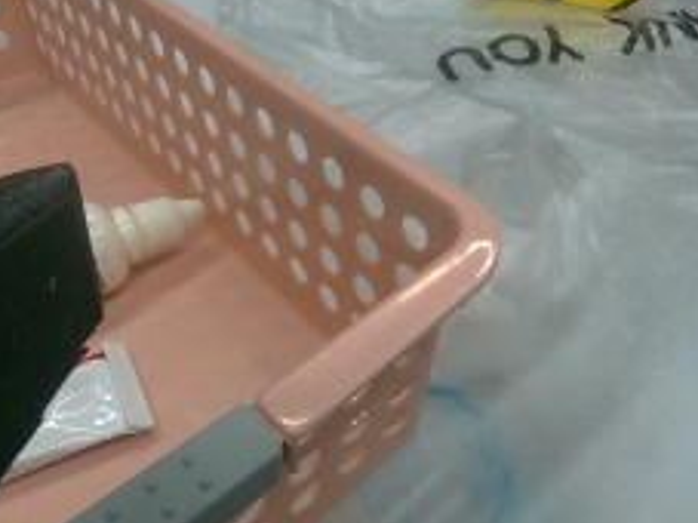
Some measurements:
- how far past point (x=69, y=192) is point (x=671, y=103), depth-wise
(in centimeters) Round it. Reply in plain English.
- How much farther point (x=671, y=103) is than point (x=69, y=192) from the camera: 24 centimetres.
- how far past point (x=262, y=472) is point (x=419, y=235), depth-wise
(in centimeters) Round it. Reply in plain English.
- How much farther point (x=419, y=235) is than point (x=262, y=472) from the camera: 5 centimetres.
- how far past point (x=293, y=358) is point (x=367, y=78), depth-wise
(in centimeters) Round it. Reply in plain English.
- How much farther point (x=367, y=78) is than point (x=293, y=358) from the camera: 12 centimetres.
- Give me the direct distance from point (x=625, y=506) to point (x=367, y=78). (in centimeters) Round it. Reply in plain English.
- From point (x=625, y=506) to point (x=367, y=78) it is 23 centimetres.
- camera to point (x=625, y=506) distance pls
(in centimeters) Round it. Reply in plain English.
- Along the camera's viewing axis, point (x=625, y=506) is 18 centimetres out.
